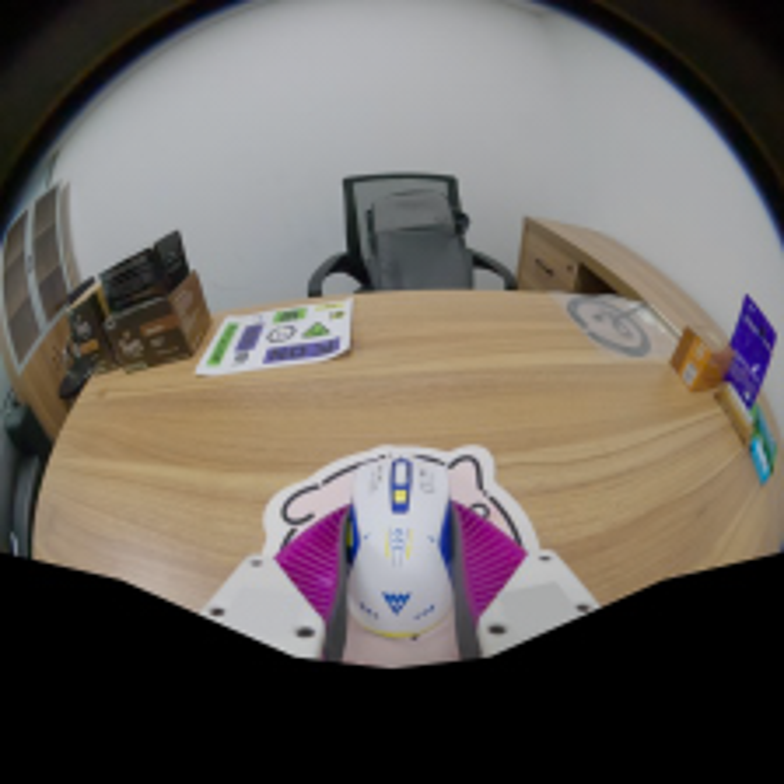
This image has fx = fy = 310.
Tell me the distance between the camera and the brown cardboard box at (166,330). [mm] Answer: 319 mm
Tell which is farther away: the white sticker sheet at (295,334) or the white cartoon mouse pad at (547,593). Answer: the white sticker sheet
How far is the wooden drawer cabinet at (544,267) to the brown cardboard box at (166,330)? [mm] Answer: 1120 mm
